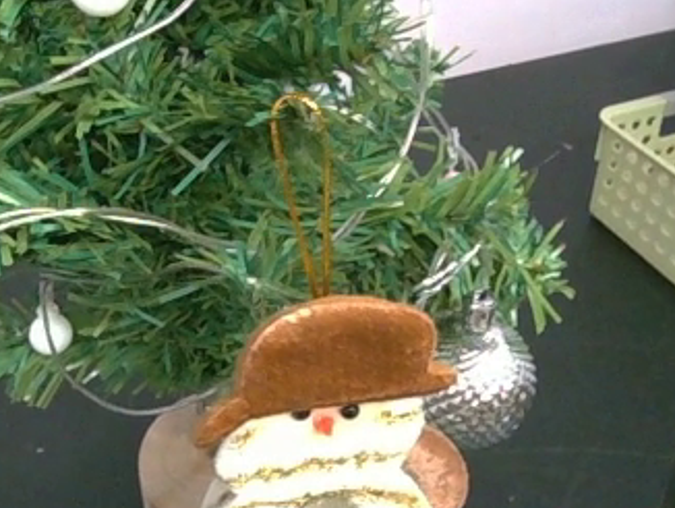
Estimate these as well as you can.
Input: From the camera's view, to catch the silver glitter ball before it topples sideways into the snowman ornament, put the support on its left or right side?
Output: Left.
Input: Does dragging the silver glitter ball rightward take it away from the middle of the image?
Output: Yes.
